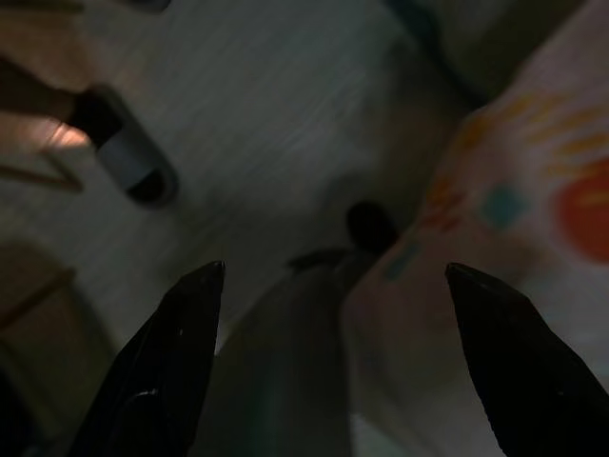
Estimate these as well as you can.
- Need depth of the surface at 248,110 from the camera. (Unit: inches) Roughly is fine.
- 24 inches
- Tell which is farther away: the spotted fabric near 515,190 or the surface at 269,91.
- the surface at 269,91
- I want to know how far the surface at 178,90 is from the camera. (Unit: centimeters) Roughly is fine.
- 62 centimeters
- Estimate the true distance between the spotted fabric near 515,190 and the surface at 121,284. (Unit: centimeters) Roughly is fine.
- 67 centimeters
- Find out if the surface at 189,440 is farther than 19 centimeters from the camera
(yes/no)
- no
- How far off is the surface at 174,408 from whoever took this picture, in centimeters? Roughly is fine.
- 7 centimeters
